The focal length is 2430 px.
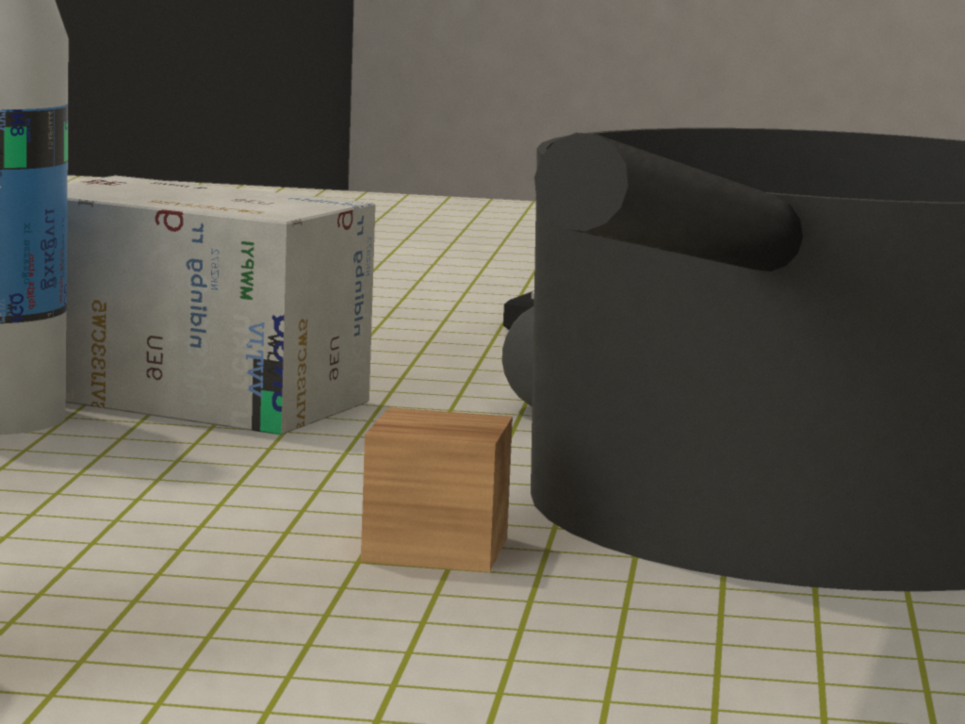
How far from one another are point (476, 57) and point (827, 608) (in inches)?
142.88

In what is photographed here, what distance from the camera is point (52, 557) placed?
71.1 cm

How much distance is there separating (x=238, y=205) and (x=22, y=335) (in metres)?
0.096

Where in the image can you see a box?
[218,303]

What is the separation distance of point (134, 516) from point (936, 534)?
247 mm

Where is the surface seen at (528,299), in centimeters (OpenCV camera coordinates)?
(2.1, -2.8, 109.9)

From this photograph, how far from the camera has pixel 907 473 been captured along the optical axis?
27.74 inches

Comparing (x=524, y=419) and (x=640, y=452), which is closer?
(x=640, y=452)

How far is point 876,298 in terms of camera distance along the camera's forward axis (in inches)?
27.26

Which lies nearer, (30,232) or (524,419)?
(30,232)

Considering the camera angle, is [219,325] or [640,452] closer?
[640,452]

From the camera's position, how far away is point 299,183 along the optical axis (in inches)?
174.19

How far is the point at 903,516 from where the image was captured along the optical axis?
0.707m

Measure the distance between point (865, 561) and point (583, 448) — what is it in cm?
9.5

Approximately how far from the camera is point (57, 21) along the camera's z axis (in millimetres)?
854

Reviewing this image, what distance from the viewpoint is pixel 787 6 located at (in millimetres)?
3819

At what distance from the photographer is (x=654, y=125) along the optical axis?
4.023 meters

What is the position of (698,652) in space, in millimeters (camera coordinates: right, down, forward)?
(58, 77, 648)
